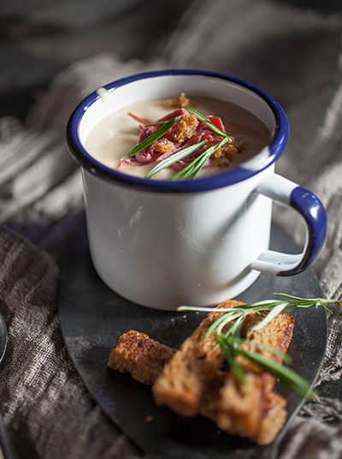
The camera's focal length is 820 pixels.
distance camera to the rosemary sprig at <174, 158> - 317 millimetres
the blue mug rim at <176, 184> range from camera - 292 millimetres
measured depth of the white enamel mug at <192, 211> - 302 millimetres
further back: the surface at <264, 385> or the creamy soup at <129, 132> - The creamy soup at <129, 132>
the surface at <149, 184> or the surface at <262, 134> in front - The surface at <149, 184>
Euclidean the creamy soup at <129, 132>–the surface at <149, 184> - 60 millimetres
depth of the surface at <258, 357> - 287 millimetres
